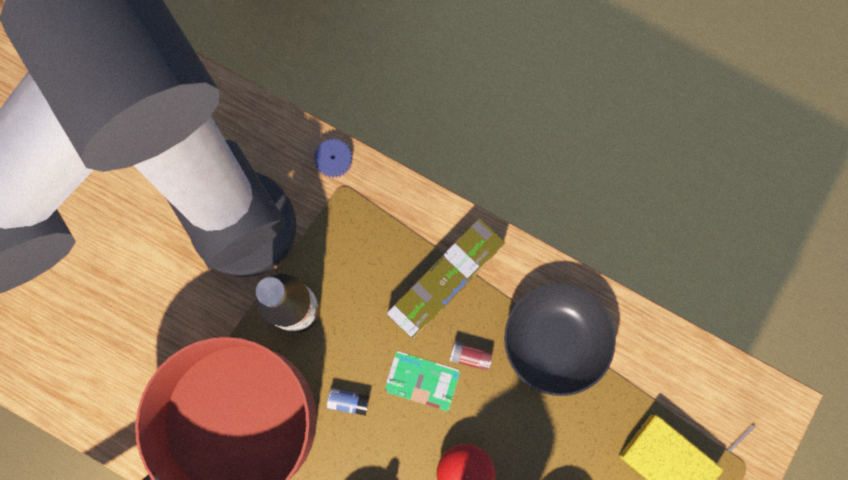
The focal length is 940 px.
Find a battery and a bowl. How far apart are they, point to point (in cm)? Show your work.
Battery: pixel (348, 401), depth ≈ 118.0 cm
Bowl: pixel (560, 339), depth ≈ 121.6 cm
Gap across the image ≈ 28.0 cm
Depth gap = 121.6 - 118.0 = 3.6 cm
Straight-line distance = √(gap across the image² + depth gap²) = √(28.0² + 3.6²) = 28.2 cm
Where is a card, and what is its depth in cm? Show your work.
Pixel: (422, 381)
Edges: (390, 371), (453, 390)
Span in pixels = √((453 - 390)² + (390 - 371)²) = 66 px
True span ≈ 8.5 cm
Distance from the camera = focal length × true span / span in pixels = 940 × 8.5 / 66 = 121.1 cm
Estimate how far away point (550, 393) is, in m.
1.17
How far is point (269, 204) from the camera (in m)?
1.08
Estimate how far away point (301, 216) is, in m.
1.25
